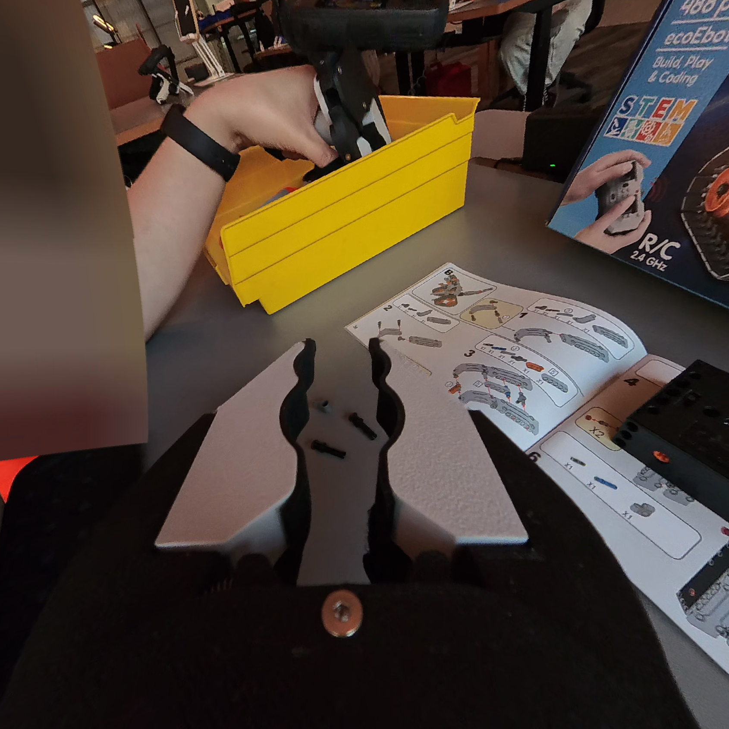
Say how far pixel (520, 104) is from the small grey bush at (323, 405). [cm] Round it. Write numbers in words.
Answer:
Three hundred forty-four centimetres.
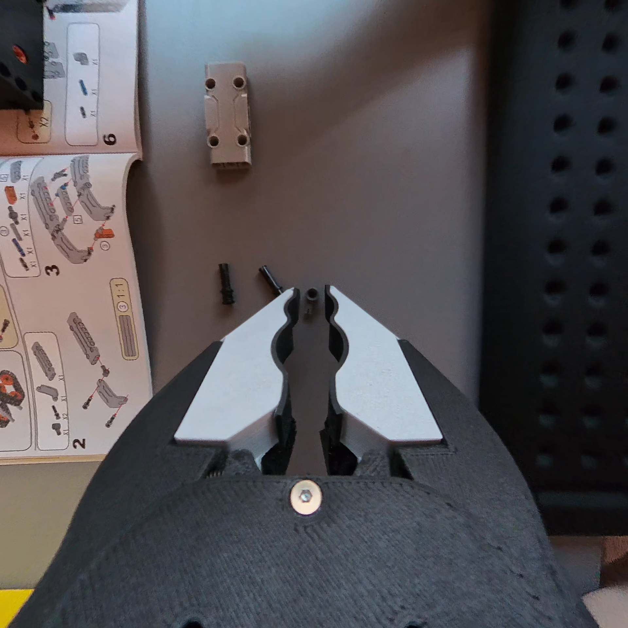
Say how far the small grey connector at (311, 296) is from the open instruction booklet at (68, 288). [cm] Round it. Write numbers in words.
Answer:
Fourteen centimetres.
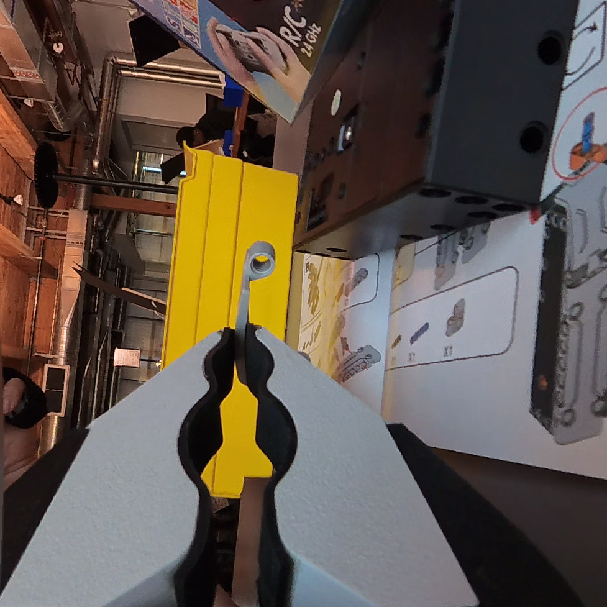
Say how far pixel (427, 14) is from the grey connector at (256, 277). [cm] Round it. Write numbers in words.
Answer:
Seven centimetres.
